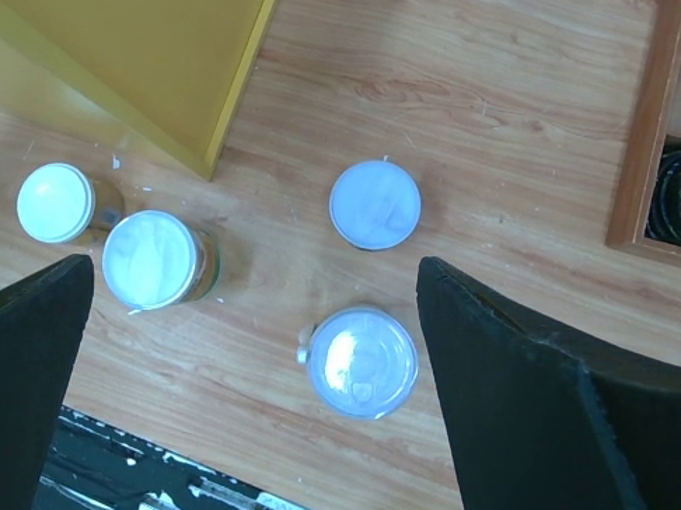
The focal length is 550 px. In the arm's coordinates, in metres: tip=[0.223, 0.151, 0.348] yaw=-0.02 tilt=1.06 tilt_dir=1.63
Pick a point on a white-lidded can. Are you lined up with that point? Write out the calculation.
White-lidded can: at (63, 206)
Spot straight below the gripper: (324, 292)
Offset right in the image: about -0.207 m
Offset up in the image: about 0.068 m
Image right, in the arm's axes = (cos(yaw), sin(yaw)) = (cos(-0.02), sin(-0.02)) = (1.000, -0.020)
Image up, in the arm's axes = (-sin(yaw), cos(yaw)) = (0.020, 1.000)
Move = offset right * image right + offset up * image up = -0.207 * (1.000, -0.020) + 0.068 * (0.020, 1.000) = (-0.206, 0.072) m
Goal = tip + move = (0.223, 0.151) + (-0.206, 0.072) = (0.017, 0.223) m
Distance to move = sqrt((-0.206)^2 + 0.072^2) = 0.218 m
Lined up (within 0.02 m)? 0.218 >= 0.02, so no
